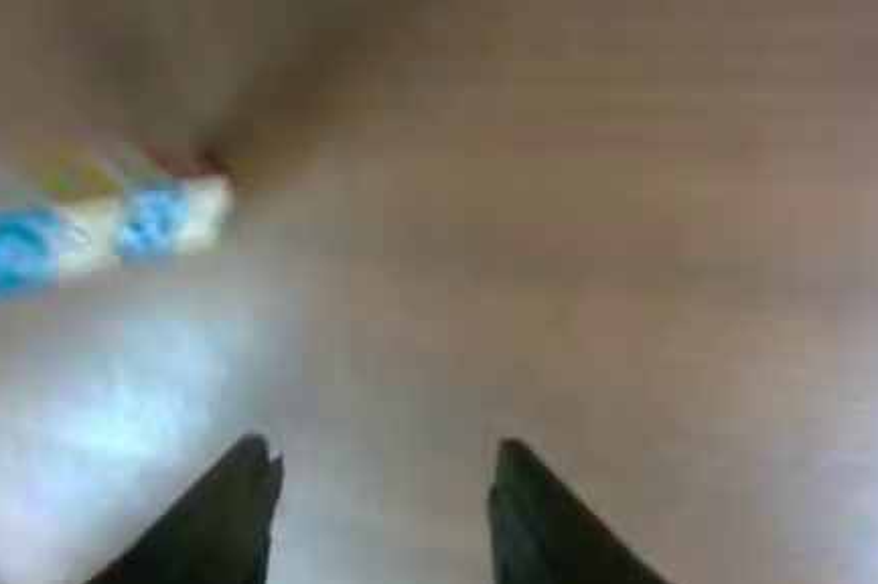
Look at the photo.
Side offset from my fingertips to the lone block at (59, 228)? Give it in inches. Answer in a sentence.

Centering the tool tip on the lone block at (59, 228) calls for a sideways translation of 4 in left.

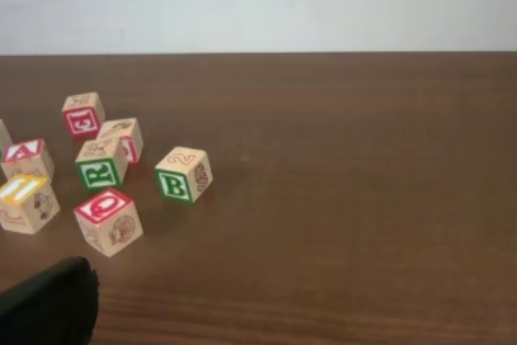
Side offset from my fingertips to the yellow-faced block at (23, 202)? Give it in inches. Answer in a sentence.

Centering the tool tip on the yellow-faced block at (23, 202) calls for a sideways translation of 9 in left.

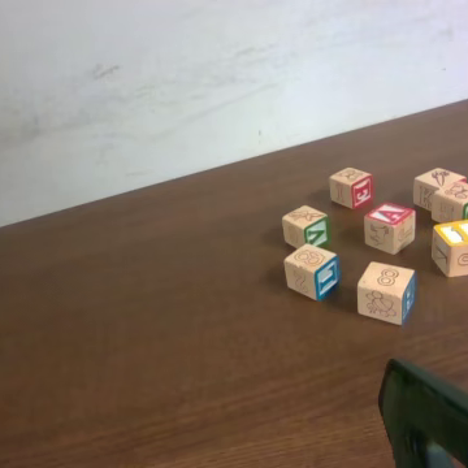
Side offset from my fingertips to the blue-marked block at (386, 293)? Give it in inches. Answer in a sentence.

Centering the tool tip on the blue-marked block at (386, 293) calls for a sideways translation of 6 in right.

